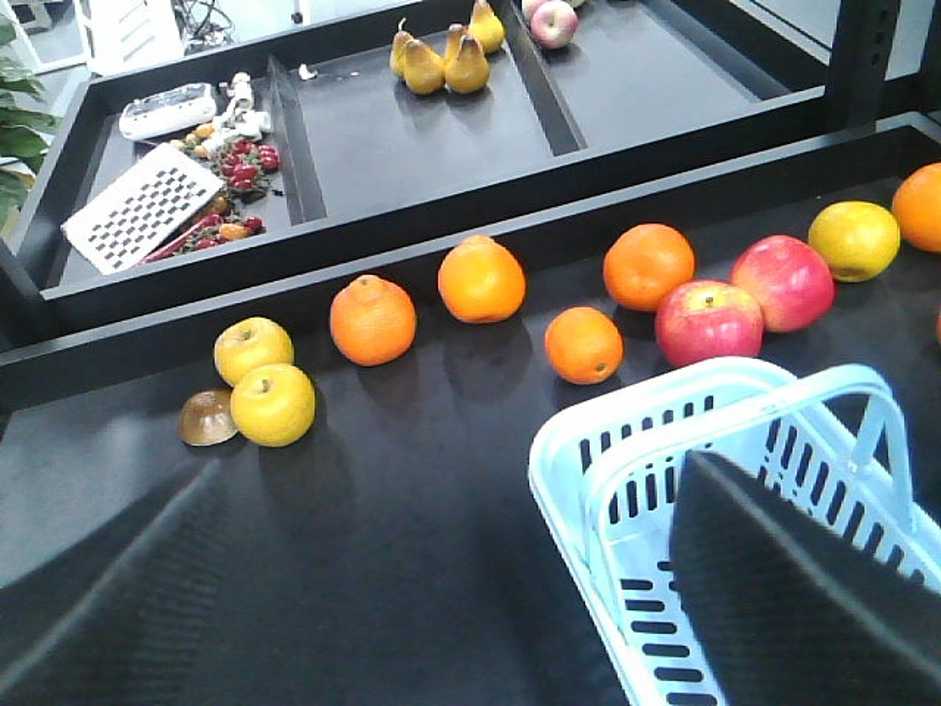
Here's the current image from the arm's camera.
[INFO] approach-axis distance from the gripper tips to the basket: 21 centimetres
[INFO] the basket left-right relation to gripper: right
